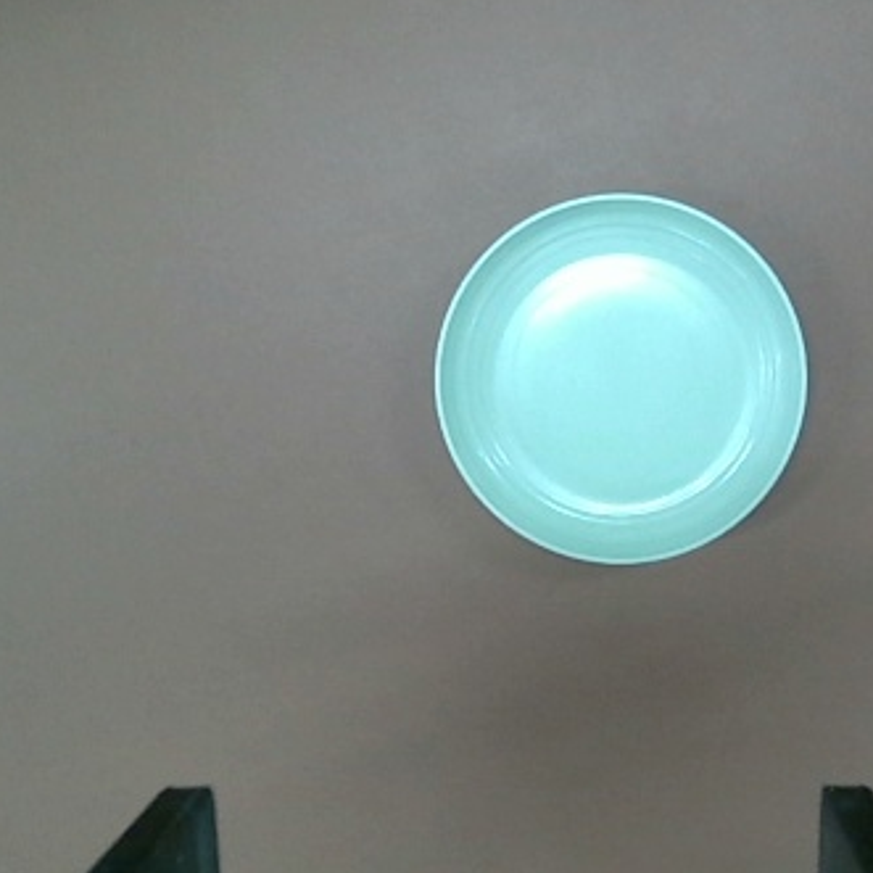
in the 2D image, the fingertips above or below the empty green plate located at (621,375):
Below.
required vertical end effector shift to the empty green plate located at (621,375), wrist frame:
Up by 53 mm.
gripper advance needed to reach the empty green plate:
404 mm.
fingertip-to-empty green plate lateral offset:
Right by 29 mm.
